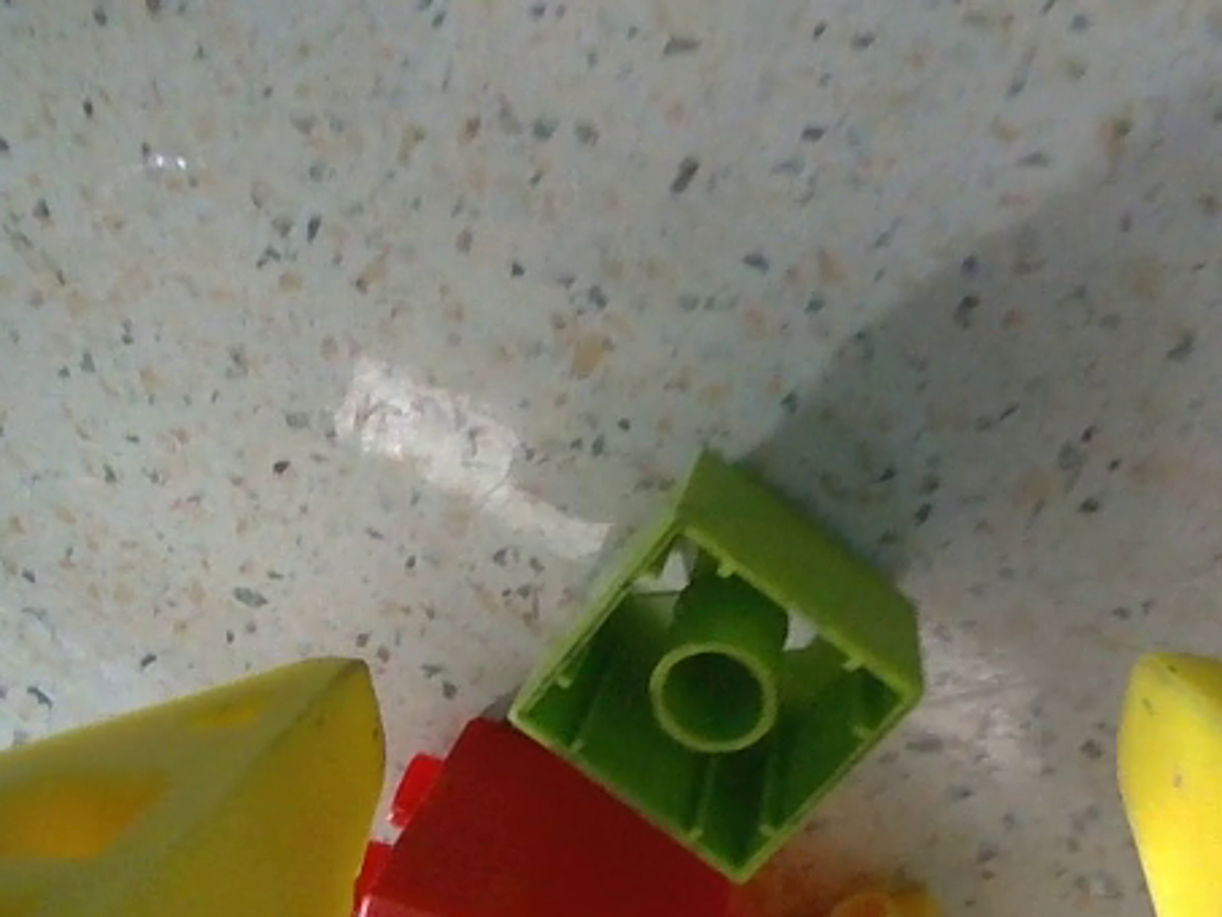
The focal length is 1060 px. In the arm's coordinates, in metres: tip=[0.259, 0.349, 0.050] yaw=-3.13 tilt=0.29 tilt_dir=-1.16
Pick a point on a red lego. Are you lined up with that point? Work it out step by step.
Red lego: pixel (516, 859)
Going straight down, the gripper lands at: (766, 620)
Error right in the picture ≈ -0.029 m
Error up in the picture ≈ -0.033 m
Picture right, in the arm's axes = (cos(yaw), sin(yaw)) = (cos(-3.13), sin(-3.13)) = (-1.000, -0.012)
Picture up, in the arm's axes = (-sin(yaw), cos(yaw)) = (0.012, -1.000)
Move = error right × picture right + error up × picture up = -0.029 × (-1.000, -0.012) + (-0.033) × (0.012, -1.000) = (0.029, 0.033) m
Target = tip + move = (0.259, 0.349) + (0.029, 0.033) = (0.288, 0.382) m
Length of the move = √(0.029² + 0.033²) = 0.044 m
Lined up (within 0.02 m)? 0.044 ≥ 0.02, so no
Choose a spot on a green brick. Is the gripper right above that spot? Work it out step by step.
Green brick: pixel (718, 691)
Going straight down, the gripper lands at: (766, 620)
Error right in the picture ≈ -0.006 m
Error up in the picture ≈ -0.012 m
Picture right, in the arm's axes = (cos(yaw), sin(yaw)) = (cos(-3.13), sin(-3.13)) = (-1.000, -0.012)
Picture up, in the arm's axes = (-sin(yaw), cos(yaw)) = (0.012, -1.000)
Move = error right × picture right + error up × picture up = -0.006 × (-1.000, -0.012) + (-0.012) × (0.012, -1.000) = (0.006, 0.012) m
Target = tip + move = (0.259, 0.349) + (0.006, 0.012) = (0.265, 0.361) m
Length of the move = √(0.006² + 0.012²) = 0.013 m
Lined up (within 0.02 m)? 0.013 < 0.02, so yes
